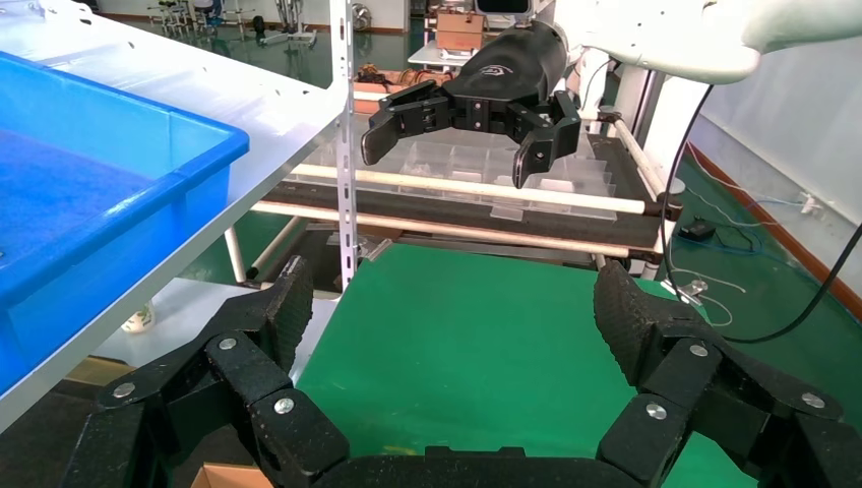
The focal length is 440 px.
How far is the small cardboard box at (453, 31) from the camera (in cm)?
338.3
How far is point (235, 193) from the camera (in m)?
0.392
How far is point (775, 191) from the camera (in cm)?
242.7
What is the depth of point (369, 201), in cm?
102.6
